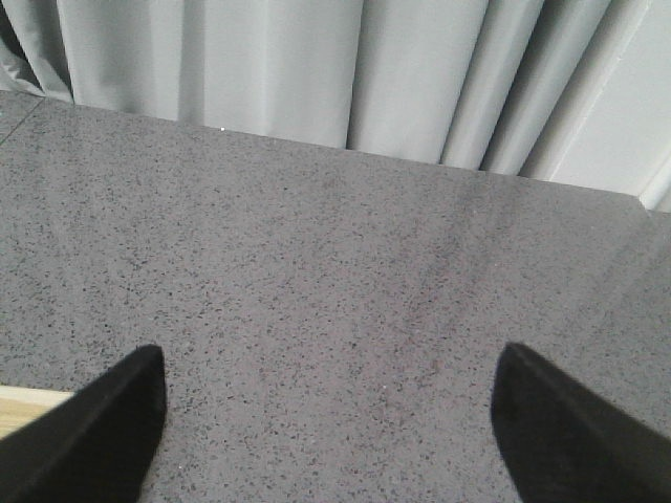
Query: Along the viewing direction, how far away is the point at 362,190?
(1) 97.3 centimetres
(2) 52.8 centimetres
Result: (2) 52.8 centimetres
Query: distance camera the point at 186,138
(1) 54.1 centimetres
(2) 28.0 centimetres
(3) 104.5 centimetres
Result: (1) 54.1 centimetres
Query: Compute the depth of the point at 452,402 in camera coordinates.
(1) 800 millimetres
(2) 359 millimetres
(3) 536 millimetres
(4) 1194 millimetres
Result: (2) 359 millimetres
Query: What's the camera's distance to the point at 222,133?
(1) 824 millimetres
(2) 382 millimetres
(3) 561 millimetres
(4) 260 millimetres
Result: (3) 561 millimetres
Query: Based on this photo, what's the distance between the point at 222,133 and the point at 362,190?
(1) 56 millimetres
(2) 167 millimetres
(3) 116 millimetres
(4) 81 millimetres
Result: (2) 167 millimetres
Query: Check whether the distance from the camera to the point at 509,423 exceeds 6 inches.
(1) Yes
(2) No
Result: (2) No
